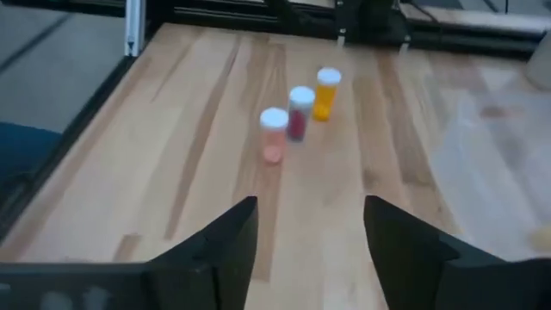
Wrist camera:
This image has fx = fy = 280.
In the end effector frame, the vertical misalignment between the approach axis and the orange medicine bottle at x=328, y=74 is 3.2 cm up.
The sideways correction needed to align the end effector with the white cap at x=274, y=116 is 1.3 cm left.
With respect to the fingers, the orange medicine bottle at x=328, y=74 is located on the right.
The remaining forward travel before the fingers are even with the orange medicine bottle at x=328, y=74 is 23.0 cm.
The forward distance from the fingertips along the approach axis to the white cap at x=274, y=116 is 16.5 cm.
